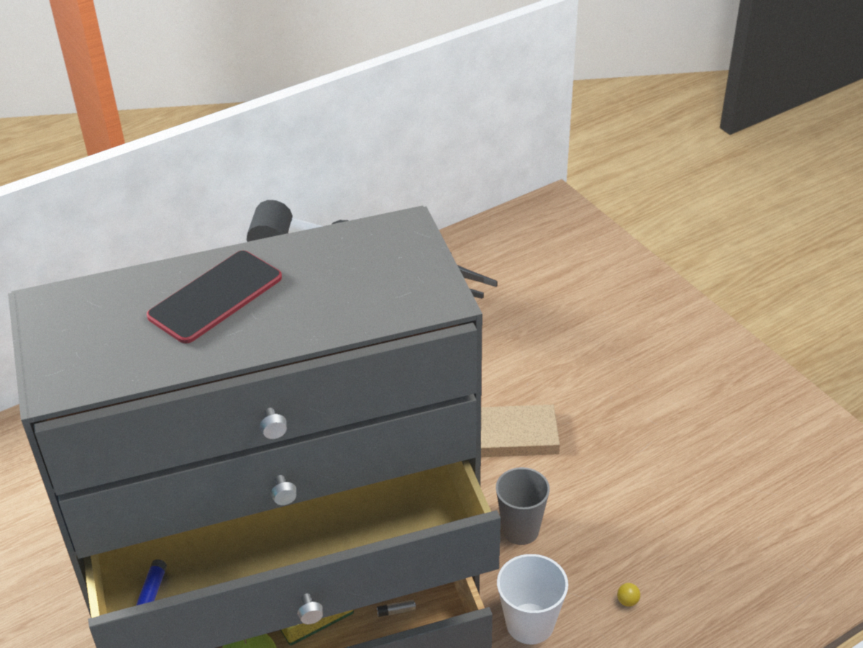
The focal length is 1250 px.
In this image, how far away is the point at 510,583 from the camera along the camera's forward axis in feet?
5.390

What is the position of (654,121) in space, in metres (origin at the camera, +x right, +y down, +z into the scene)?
(0.727, -0.661, 4.096)

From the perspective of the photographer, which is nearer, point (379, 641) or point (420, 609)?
point (379, 641)

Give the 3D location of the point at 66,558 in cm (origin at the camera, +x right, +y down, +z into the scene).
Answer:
(-51.0, 32.7, 175.3)

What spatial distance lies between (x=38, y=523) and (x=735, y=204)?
2.538m

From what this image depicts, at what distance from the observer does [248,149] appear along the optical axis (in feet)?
6.355

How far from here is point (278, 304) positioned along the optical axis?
4.367 ft

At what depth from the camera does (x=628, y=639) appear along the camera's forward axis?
1.640m

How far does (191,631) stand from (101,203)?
74.2cm

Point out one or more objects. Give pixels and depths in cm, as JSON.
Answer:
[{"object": "ball", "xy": [628, 595], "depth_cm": 165.7}, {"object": "cup", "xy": [521, 495], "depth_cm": 176.4}]

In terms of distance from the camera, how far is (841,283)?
3.488 meters

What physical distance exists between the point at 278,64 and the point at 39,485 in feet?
8.345

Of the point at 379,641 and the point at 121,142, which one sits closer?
the point at 379,641

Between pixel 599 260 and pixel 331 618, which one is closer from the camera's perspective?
pixel 331 618

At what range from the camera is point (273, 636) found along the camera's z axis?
1641 millimetres

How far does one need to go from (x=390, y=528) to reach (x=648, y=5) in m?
3.017

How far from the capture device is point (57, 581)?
1.725 meters

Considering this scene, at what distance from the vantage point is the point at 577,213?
2.306 metres
